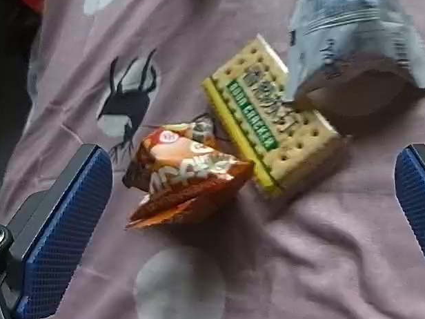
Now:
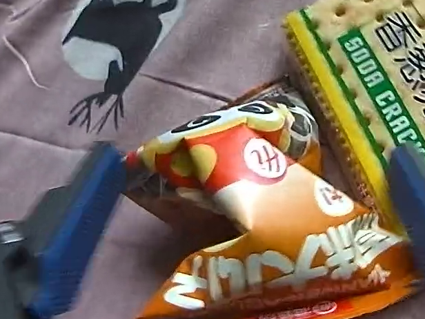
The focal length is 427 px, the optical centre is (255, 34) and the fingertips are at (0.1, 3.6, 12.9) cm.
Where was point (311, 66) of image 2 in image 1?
[214, 102]
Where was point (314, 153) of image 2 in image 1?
[210, 140]
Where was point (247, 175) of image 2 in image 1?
[159, 143]
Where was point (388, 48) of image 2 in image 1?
[249, 85]
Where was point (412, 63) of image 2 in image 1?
[261, 89]
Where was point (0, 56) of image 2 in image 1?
[59, 136]
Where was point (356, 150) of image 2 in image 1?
[236, 137]
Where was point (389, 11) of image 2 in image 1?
[250, 66]
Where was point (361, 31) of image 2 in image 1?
[237, 79]
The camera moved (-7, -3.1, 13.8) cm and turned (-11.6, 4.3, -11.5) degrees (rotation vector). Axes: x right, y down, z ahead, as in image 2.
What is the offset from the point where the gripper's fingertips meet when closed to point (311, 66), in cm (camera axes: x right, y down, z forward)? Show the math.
In image 1: (214, 102)
Lens distortion: small
With the camera's turn undone = (214, 102) rotated by (11.6, -4.3, 11.5) degrees = (178, 3)
Shift in x = 178 - 311 = -133 px
Pixels from centre = 178 - 255 = -77 px
Depth = (focal length * move right - pixels from centre * move ahead) / shift = (427 * (-7) - (-77) * 13.8) / (-133) = (-2989 - (-1062.6)) / (-133) = -1926.4 / (-133) = 14.5 cm
Right of the camera = (x - centre x) * depth / focal length = (311 - 255) * 14.5 / 427 = 1.9 cm
Down from the camera = (y - centre y) * depth / focal length = (66 - 34) * 14.5 / 427 = 1.1 cm
From the fingertips = (right, down, depth) - fingertips = (1.9, 1.1, 14.5) - (0.1, 3.6, 12.9) = (1.8, -2.5, 1.6) cm
Would closing now pinch that exact spot? no
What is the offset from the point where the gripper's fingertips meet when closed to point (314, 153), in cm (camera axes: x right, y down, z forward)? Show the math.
In image 1: (210, 140)
Lens distortion: small
With the camera's turn undone = (210, 140) rotated by (11.6, -4.3, 11.5) degrees = (168, 39)
Shift in x = 168 - 314 = -146 px
Pixels from centre = 168 - 255 = -87 px
Depth = (focal length * move right - pixels from centre * move ahead) / shift = (427 * (-7) - (-87) * 13.8) / (-146) = (-2989 - (-1200.6)) / (-146) = -1788.4 / (-146) = 12.2 cm
Right of the camera ~ 1.8 cm
Down from the camera ~ 3.6 cm
From the fingertips = (right, down, depth) - fingertips = (1.8, 3.6, 12.2) - (0.1, 3.6, 12.9) = (1.7, 0.0, -0.7) cm
Would closing now pinch that exact spot? yes
